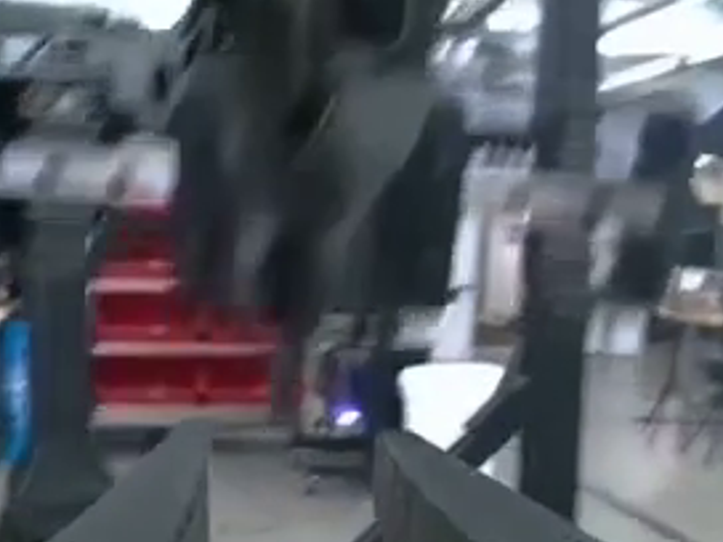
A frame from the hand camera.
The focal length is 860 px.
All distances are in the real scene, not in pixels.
As the crow flies, the spot at 530,429 to the spot at 572,38 is 11 in.
distance from the spot at 641,431 to the spot at 142,168 is roughly 205 in
In this image, the depth of the spot at 530,429 is roughly 25 in.
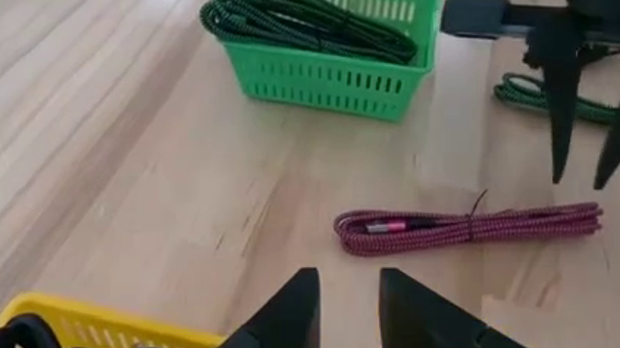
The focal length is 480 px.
As the crow flies, the spot at 318,206 to the spot at 567,303 is 6 in.
distance from the spot at 444,245 to the spot at 300,66 is roughly 6 in
In this image, the depth of the spot at 444,245 is roughly 12 in.
